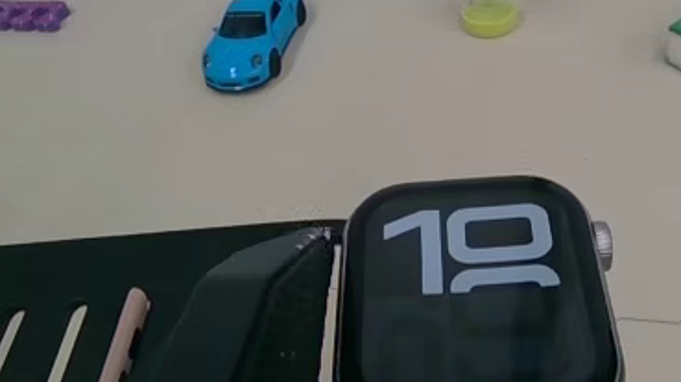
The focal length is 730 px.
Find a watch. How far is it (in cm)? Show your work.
Pixel: (477, 342)
Endpoints: (336, 326), (609, 309)
Size in the image = sqrt((609 - 336)^2 + (326 - 309)^2) = 274 px
True size: about 3.6 cm
Distance from the camera = focal length * true size / size in the image = 730 * 3.6 / 274 = 9.6 cm
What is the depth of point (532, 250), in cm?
10.4
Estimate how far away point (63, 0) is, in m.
0.546
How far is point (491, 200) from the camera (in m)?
0.111
